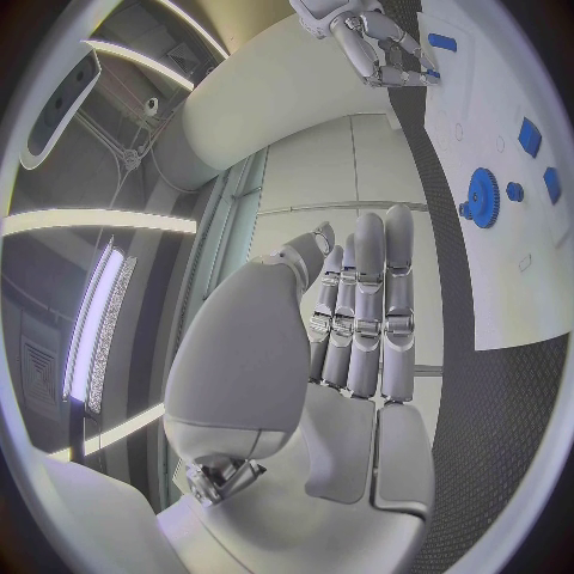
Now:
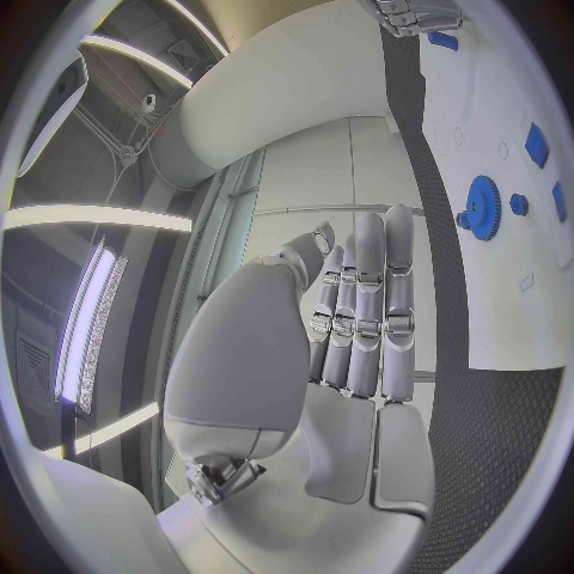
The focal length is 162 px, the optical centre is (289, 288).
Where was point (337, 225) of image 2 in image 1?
[339, 224]
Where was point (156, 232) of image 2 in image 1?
[160, 234]
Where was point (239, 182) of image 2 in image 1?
[242, 183]
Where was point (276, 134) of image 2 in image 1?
[279, 134]
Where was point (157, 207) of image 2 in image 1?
[161, 209]
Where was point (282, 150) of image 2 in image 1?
[285, 149]
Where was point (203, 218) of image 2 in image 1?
[207, 219]
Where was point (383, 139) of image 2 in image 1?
[384, 136]
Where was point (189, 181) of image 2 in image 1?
[192, 183]
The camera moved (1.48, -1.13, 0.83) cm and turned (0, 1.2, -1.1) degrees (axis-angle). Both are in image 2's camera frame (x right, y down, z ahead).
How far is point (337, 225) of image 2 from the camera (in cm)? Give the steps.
Same point in image 1: (339, 224)
Lens distortion: too large to triangulate
Depth by eye ≈ 104.6 cm
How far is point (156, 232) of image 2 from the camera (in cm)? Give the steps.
Same point in image 1: (160, 234)
Lens distortion: too large to triangulate
Depth by eye ≈ 125.4 cm
